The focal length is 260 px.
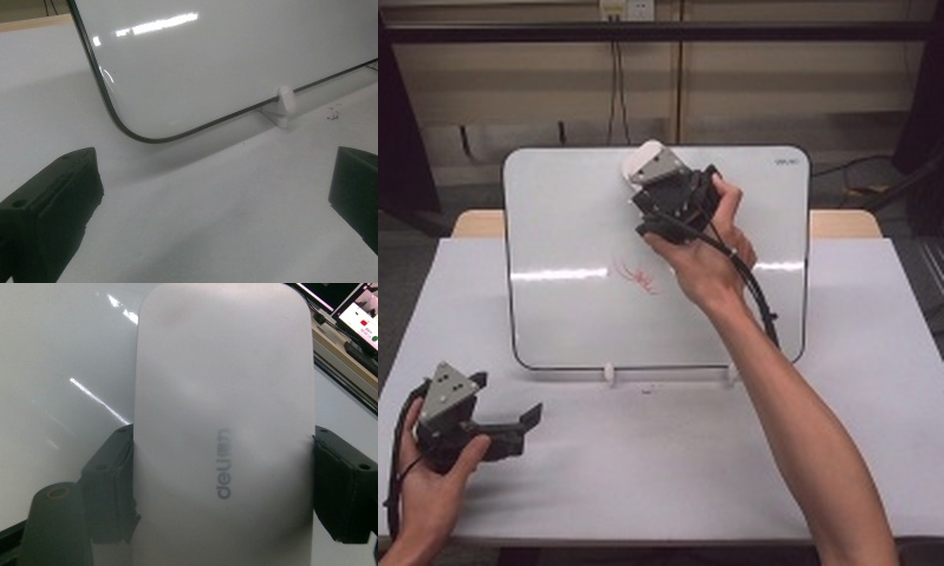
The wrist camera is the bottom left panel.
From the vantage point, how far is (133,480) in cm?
8.5

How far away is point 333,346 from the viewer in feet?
3.907

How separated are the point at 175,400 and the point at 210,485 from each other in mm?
30

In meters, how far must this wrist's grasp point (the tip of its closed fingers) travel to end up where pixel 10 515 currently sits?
0.098

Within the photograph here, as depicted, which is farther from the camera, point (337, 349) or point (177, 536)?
point (337, 349)

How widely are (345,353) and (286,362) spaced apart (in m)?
1.370

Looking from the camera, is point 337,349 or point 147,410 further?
point 337,349

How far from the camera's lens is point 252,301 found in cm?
8.8

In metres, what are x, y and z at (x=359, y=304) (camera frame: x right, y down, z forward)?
(0.865, -0.607, 1.262)

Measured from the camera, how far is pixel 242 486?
82mm

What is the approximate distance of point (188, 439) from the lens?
8.3cm

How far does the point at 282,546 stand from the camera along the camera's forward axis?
85 mm

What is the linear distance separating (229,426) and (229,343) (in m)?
0.028

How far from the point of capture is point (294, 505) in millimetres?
84

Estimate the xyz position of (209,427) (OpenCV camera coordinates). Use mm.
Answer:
(7, 1, 83)

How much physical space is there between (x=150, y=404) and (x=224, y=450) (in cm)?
2.9

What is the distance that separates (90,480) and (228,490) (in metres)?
0.042

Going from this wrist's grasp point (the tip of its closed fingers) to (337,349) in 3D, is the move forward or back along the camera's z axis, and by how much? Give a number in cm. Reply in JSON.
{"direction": "forward", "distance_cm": 107.4}

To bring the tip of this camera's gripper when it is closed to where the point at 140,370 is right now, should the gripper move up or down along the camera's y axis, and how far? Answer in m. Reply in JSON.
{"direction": "up", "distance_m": 0.024}

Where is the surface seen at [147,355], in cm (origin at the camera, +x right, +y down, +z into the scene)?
(-1.4, -2.3, 8.7)

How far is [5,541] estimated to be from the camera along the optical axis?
60mm

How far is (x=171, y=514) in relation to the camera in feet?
0.273

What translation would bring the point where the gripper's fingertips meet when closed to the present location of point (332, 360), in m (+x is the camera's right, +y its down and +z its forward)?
(0.667, -0.311, 1.074)

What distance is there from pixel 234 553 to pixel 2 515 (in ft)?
0.339
